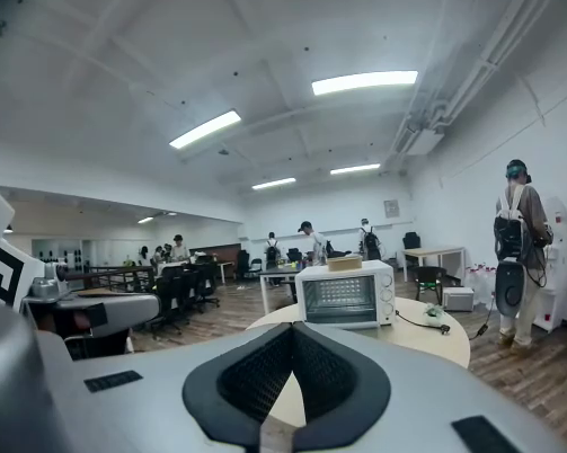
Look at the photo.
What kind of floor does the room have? The room has a wood-look plank floor.
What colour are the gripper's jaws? The gripper's jaws are black.
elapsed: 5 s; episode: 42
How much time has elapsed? 5 seconds
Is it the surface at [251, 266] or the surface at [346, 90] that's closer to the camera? surface at [346, 90]
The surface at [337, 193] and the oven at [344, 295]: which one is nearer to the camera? oven at [344, 295]
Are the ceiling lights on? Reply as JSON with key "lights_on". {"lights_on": true}
